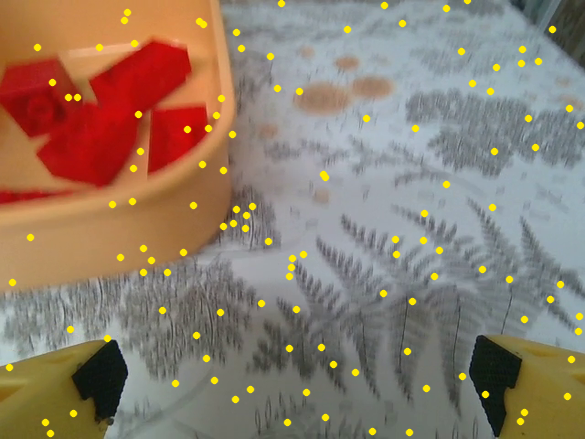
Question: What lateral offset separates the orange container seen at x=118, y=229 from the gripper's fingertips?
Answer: Left: 2.6 in.

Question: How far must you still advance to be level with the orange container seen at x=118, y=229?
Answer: 1.9 in.

